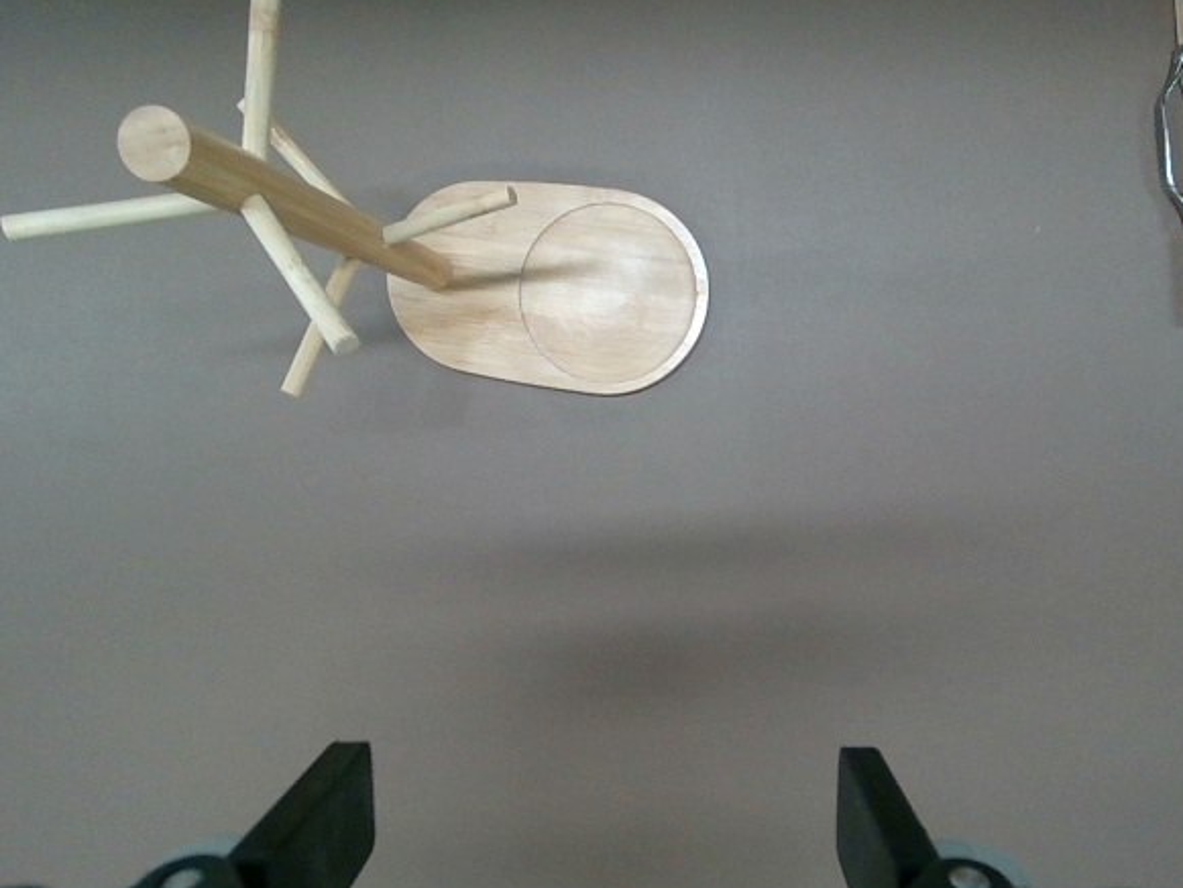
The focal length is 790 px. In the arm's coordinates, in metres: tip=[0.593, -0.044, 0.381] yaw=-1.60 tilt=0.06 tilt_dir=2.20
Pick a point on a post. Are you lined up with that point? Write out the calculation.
Post: pixel (165, 149)
Spot straight below the gripper: (669, 483)
Offset right in the picture ≈ -0.155 m
Offset up in the picture ≈ 0.156 m
Picture right, in the arm's axes = (cos(yaw), sin(yaw)) = (cos(-1.60), sin(-1.60)) = (-0.029, -1.000)
Picture up, in the arm's axes = (-sin(yaw), cos(yaw)) = (1.000, -0.029)
Move = offset right × picture right + offset up × picture up = -0.155 × (-0.029, -1.000) + 0.156 × (1.000, -0.029) = (0.160, 0.150) m
Goal = tip + move = (0.593, -0.044) + (0.160, 0.150) = (0.753, 0.106) m
Length of the move = √(0.160² + 0.150²) = 0.219 m
Lined up (within 0.02 m)? 0.219 ≥ 0.02, so no
